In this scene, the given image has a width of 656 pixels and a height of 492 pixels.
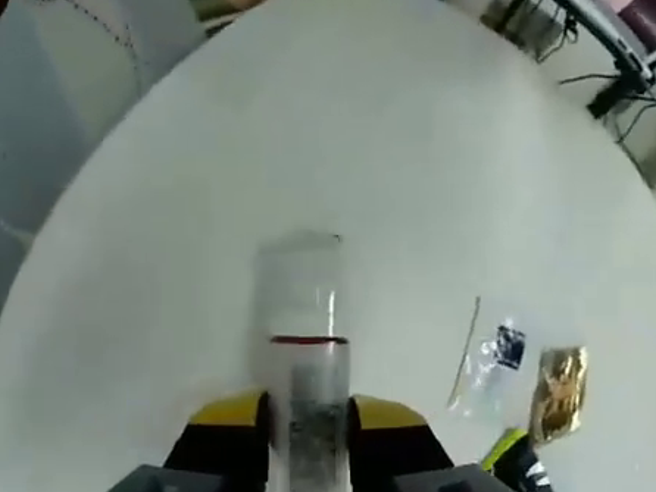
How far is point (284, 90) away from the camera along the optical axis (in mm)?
178

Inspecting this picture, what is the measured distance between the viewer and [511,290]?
16.7 cm

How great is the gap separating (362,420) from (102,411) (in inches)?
4.58

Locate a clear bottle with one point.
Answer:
(303, 376)

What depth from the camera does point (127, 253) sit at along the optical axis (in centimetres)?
12.7

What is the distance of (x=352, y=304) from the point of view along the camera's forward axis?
5.62 inches

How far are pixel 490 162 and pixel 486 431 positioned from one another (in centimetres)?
17.7

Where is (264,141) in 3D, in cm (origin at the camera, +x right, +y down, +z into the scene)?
(-3.4, -5.7, 16.2)

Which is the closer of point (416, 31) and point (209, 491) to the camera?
point (209, 491)

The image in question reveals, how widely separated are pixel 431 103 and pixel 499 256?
0.390 feet

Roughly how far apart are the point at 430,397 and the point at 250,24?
284 millimetres

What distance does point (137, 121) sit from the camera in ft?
0.493

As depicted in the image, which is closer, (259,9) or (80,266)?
(80,266)

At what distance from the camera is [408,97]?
201mm

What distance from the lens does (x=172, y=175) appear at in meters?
0.144

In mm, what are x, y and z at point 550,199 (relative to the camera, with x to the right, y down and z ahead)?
(183, -41, 206)

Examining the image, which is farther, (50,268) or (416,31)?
(416,31)

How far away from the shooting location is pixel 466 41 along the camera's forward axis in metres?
0.265
